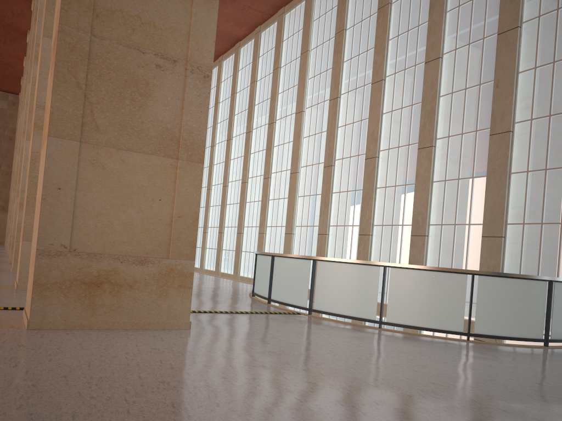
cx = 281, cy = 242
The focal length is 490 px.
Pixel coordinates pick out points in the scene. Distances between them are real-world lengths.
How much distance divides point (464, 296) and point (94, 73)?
9.72 m

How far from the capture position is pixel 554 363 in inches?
391

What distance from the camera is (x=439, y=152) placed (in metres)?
18.7

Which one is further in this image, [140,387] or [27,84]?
[27,84]

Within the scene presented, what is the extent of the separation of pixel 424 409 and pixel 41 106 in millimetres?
13942

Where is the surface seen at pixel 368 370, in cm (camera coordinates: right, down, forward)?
(141, 207, 781)

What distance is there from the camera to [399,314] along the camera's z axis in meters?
12.6

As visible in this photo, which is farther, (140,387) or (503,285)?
(503,285)

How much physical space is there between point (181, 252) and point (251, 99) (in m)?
25.6

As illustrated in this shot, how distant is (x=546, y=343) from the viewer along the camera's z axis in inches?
476

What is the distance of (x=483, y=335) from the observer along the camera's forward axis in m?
11.9

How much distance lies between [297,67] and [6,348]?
25.2m

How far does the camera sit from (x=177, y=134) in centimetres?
1006

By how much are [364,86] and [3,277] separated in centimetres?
1747

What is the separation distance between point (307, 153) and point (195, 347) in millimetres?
19931

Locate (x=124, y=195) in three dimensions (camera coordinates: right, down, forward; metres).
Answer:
(-3.07, -0.92, 9.55)

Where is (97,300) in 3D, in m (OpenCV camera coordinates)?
(-3.51, 1.11, 9.32)

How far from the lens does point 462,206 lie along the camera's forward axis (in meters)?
17.6

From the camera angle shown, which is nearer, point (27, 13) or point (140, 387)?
point (140, 387)

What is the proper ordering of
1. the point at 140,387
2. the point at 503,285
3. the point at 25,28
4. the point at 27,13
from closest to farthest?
the point at 140,387, the point at 503,285, the point at 27,13, the point at 25,28

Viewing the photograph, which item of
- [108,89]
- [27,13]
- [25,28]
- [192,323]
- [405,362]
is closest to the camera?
[405,362]

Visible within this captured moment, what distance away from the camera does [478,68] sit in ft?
57.5

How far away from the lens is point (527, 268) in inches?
599
